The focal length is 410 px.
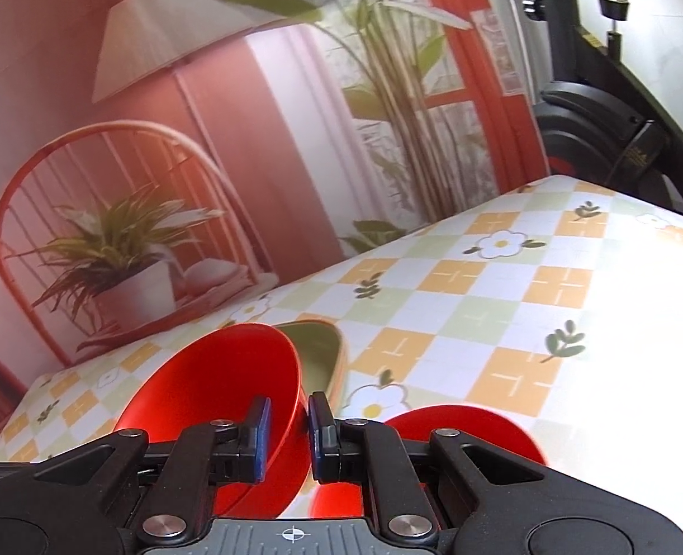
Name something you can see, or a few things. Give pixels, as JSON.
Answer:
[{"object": "exercise bike", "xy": [637, 155]}]

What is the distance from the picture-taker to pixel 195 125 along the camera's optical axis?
0.533 meters

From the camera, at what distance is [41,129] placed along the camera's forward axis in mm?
453

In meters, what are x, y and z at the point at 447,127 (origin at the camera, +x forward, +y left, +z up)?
(0.616, -0.172, 0.236)

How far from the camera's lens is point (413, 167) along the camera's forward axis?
638 mm

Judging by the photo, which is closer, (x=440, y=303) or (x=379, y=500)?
(x=379, y=500)

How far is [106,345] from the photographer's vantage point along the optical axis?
645mm

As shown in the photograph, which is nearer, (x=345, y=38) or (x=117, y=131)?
(x=117, y=131)

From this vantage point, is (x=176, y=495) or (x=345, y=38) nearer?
(x=176, y=495)

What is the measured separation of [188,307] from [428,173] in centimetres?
44.5

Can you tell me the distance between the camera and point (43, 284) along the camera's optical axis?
0.556 meters

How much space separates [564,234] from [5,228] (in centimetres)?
75.5

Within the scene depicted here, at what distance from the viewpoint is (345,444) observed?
0.325 ft

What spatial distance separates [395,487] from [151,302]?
64.9cm

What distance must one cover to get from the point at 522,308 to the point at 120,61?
565 millimetres

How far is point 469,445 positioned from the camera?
0.278 feet

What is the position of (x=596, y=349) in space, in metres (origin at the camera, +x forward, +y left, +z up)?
(0.264, -0.190, -0.049)

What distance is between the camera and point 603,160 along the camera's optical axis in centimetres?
61.5
